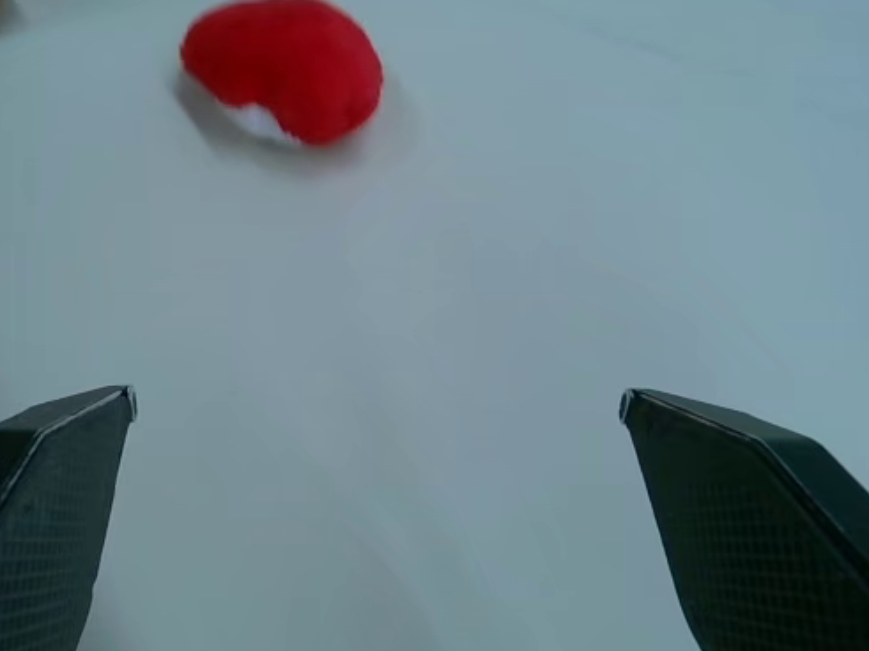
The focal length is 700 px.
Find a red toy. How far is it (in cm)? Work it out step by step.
Position in the image: (284, 64)
Edges: (223, 3), (355, 131)
Size in the image = sqrt((355 - 223)^2 + (131 - 3)^2) = 184 px
True size ≈ 5.9 cm
Depth = focal length * true size / size in the image = 700 * 5.9 / 184 = 22.4 cm
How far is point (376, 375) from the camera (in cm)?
17.8
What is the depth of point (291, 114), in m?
0.217
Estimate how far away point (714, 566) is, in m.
0.079
